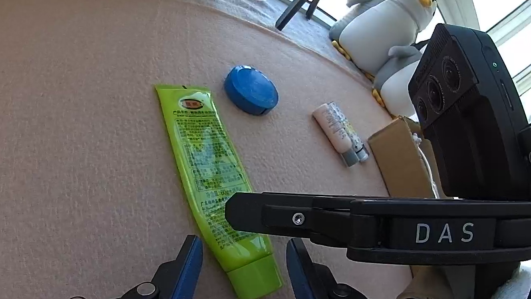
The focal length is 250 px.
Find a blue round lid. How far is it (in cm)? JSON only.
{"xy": [251, 91], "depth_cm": 19.7}
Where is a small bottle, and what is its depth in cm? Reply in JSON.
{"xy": [324, 114], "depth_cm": 24.5}
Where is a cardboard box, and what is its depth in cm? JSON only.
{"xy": [402, 168], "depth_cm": 27.2}
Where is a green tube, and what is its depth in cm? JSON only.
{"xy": [209, 165], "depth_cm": 14.8}
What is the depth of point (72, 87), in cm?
12.6
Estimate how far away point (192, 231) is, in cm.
13.6
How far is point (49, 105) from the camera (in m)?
0.11
